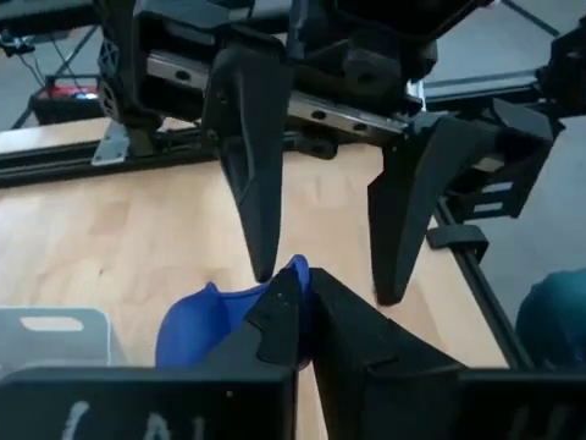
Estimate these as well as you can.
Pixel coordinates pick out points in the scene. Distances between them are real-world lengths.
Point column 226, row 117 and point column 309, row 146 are 1.9 in apart.
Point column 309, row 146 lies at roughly 7.6 in from the camera.
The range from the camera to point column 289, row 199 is 19.7 in.
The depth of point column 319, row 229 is 18.1 in.
